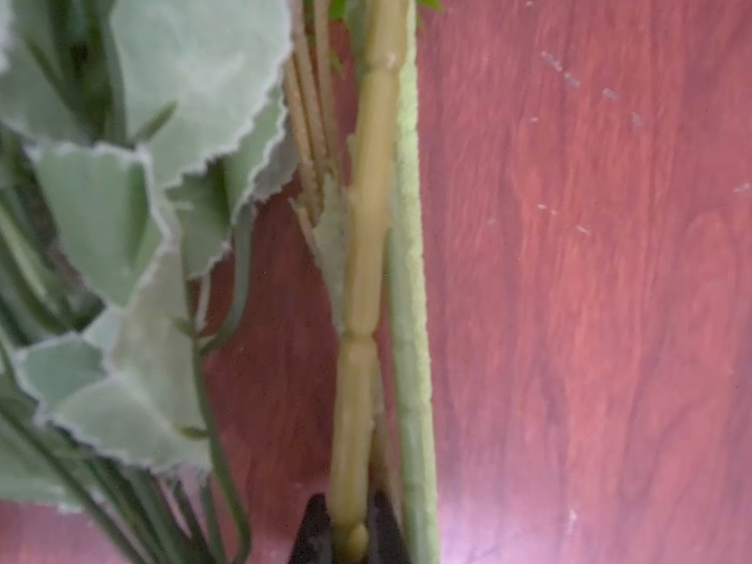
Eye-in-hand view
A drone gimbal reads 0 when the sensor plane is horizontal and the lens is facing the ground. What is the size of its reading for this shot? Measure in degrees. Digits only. 10
